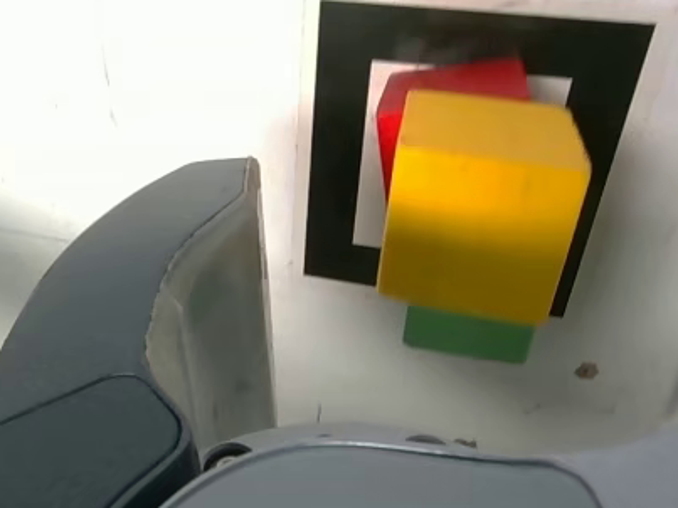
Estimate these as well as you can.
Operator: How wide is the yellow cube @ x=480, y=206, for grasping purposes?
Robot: 1.5 inches
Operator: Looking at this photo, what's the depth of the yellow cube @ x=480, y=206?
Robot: 5.6 inches
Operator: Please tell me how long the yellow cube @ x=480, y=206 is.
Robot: 2.1 inches
